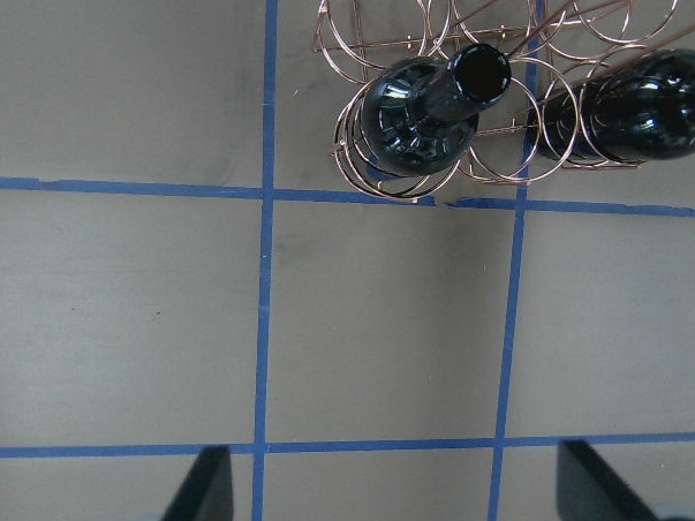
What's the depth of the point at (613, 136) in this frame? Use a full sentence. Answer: From the viewpoint of this photo, the point at (613, 136) is 14 inches away.
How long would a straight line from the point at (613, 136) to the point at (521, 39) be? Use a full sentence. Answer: Between the point at (613, 136) and the point at (521, 39), the distance is 7 inches.
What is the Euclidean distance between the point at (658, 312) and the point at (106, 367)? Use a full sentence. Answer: The vector from the point at (658, 312) to the point at (106, 367) has a length of 21 inches.
